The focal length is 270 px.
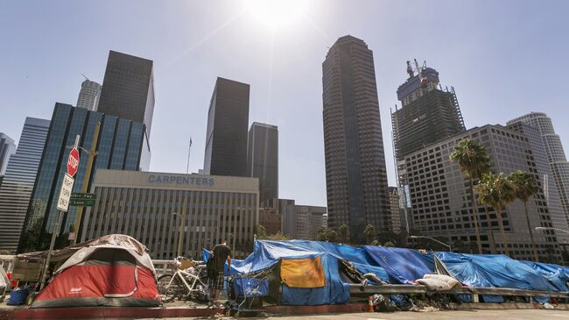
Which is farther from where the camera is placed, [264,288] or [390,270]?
[390,270]

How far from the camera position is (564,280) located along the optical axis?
18.0 m

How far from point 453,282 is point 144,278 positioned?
13328 mm

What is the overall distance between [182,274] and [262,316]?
4.00 metres

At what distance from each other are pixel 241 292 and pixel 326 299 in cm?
326

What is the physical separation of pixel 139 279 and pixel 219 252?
8.62 feet

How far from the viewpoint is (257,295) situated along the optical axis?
9.16 metres

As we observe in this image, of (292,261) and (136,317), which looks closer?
(136,317)

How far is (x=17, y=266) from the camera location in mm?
8977

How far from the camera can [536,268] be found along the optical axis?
1833 centimetres

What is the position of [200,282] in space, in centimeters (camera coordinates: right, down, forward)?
(-329, 478, 1056)

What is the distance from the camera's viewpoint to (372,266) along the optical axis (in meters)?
13.6

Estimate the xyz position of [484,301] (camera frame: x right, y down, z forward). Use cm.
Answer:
(1019, 718, 1380)

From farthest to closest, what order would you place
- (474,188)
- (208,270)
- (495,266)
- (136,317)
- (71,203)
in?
(474,188) → (495,266) → (71,203) → (208,270) → (136,317)

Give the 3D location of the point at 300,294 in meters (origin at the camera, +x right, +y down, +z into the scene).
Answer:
(0.59, 4.92, 9.95)

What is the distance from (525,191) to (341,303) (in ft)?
201

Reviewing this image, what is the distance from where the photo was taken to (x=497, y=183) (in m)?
44.5

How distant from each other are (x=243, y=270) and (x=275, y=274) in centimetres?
203

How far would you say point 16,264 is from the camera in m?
9.05

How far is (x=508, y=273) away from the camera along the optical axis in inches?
627

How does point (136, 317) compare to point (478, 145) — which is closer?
point (136, 317)

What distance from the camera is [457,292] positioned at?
42.1 ft

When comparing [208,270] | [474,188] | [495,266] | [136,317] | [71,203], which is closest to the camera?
[136,317]
